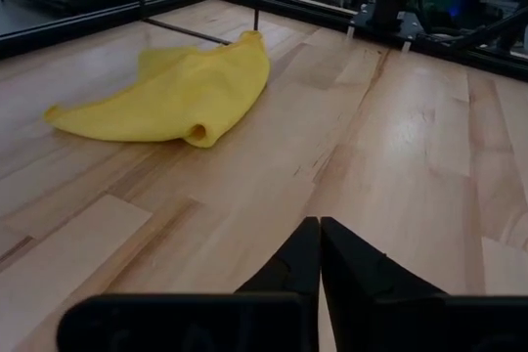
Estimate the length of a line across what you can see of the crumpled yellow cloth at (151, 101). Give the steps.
True size ≈ 22.1 cm
Edge pixels: (44, 120), (266, 82)
Size in pixels = √((266 − 44)² + (120 − 82)²) = 225 px
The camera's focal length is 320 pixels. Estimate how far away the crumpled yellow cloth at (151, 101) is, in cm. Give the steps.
Distance from the camera = focal length × true size ÷ size in pixels = 320 × 22.1 ÷ 225 = 31.4 cm
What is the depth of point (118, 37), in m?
0.454
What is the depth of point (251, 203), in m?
0.249
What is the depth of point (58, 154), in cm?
25.8
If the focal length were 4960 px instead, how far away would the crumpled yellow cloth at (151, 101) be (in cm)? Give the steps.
Distance from the camera = focal length × true size ÷ size in pixels = 4960 × 22.1 ÷ 225 = 487.2 cm
